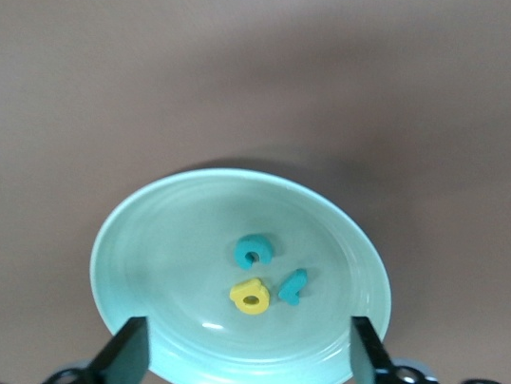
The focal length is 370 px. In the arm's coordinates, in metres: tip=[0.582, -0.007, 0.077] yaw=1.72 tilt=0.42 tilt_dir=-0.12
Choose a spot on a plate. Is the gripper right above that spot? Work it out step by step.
Plate: pixel (163, 264)
Where the gripper would land: (271, 227)
Offset right in the picture ≈ -0.076 m
Offset up in the picture ≈ -0.034 m
Picture right, in the arm's axes = (cos(yaw), sin(yaw)) = (cos(1.72), sin(1.72)) = (-0.149, 0.989)
Picture up, in the arm's axes = (-sin(yaw), cos(yaw)) = (-0.989, -0.149)
Move = offset right * picture right + offset up * picture up = -0.076 * (-0.149, 0.989) + (-0.034) * (-0.989, -0.149) = (0.045, -0.070) m
Goal = tip + move = (0.582, -0.007) + (0.045, -0.070) = (0.627, -0.077) m
Length of the move = sqrt(0.045^2 + (-0.070)^2) = 0.083 m
Lined up (within 0.02 m)? 0.083 >= 0.02, so no
